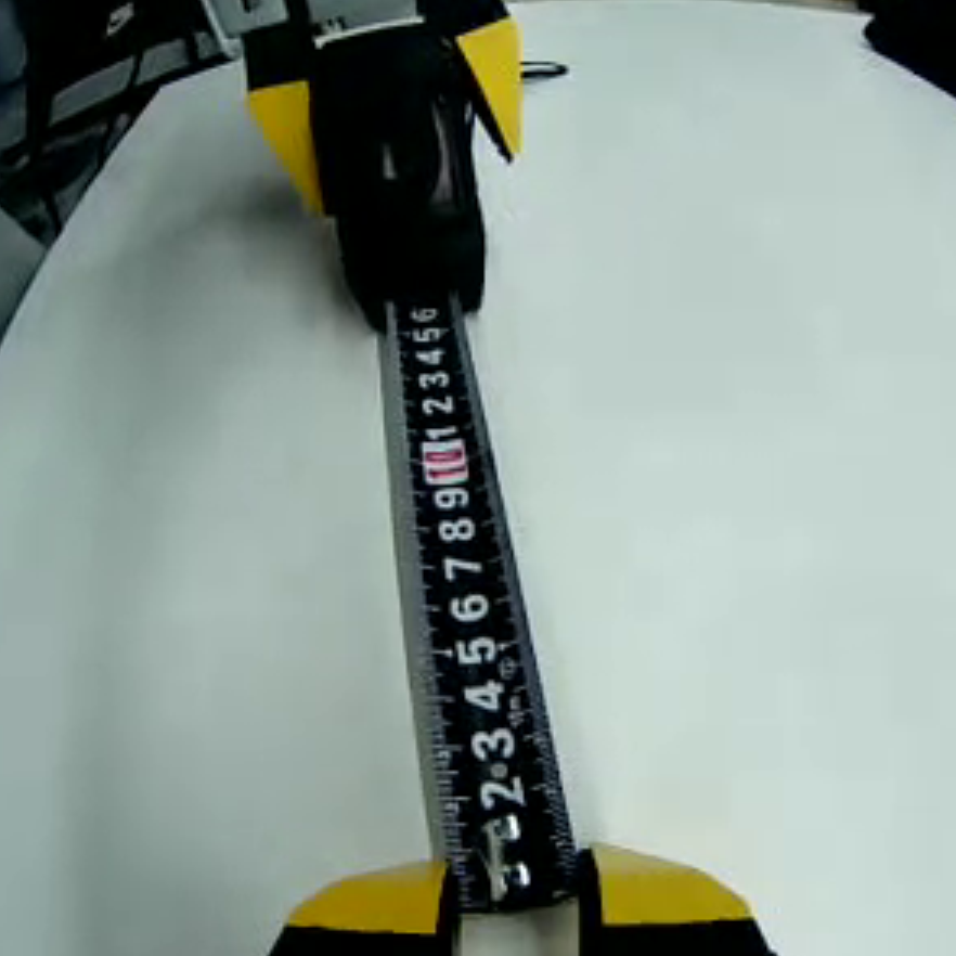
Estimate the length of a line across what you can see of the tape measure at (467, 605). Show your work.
Actual size ≈ 2.3 cm
Edge pixels: (409, 618), (517, 595)
Size in the image = √((517 - 409)² + (618 - 595)²) = 110 px
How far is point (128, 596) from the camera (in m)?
0.166
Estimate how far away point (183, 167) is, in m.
0.318
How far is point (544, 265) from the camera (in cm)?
22.7
